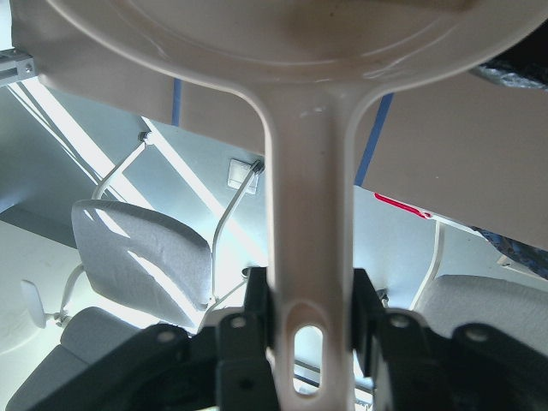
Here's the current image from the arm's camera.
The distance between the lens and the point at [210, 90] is 45.1 centimetres.
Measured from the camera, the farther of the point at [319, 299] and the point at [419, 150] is the point at [419, 150].
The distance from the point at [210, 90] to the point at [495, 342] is 41.0 centimetres.
